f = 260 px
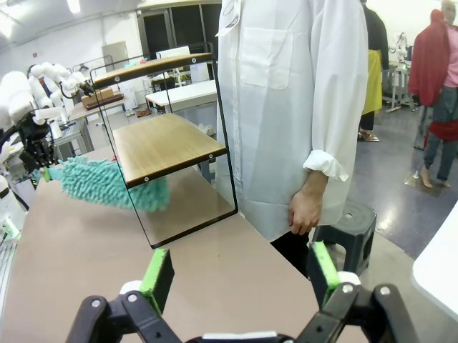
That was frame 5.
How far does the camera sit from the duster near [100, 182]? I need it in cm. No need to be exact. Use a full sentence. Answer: The distance from the camera to the duster near [100, 182] is 53 cm.
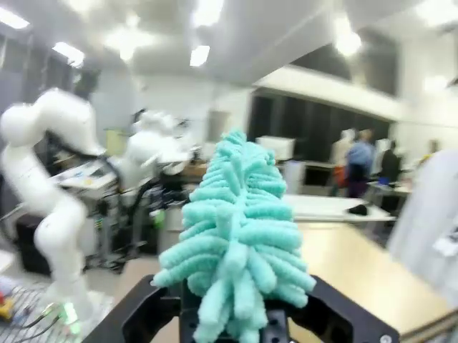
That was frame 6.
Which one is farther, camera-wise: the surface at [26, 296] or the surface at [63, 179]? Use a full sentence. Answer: Seen from the camera, of the surface at [26, 296] and the surface at [63, 179] the further one is the surface at [63, 179].
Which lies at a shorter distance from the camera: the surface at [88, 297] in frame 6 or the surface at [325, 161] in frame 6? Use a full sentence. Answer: For the surface at [88, 297] in frame 6 versus the surface at [325, 161] in frame 6, closer to the camera is the surface at [88, 297] in frame 6.
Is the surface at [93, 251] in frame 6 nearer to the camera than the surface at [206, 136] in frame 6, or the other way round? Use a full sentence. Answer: Checking the surface at [206, 136] in frame 6 against the surface at [93, 251] in frame 6, the one with less depth is the surface at [93, 251] in frame 6.
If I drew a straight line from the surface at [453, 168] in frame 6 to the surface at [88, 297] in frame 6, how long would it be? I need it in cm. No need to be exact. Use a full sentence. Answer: The distance from the surface at [453, 168] in frame 6 to the surface at [88, 297] in frame 6 is 116 cm.
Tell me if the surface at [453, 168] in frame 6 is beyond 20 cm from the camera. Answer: Yes
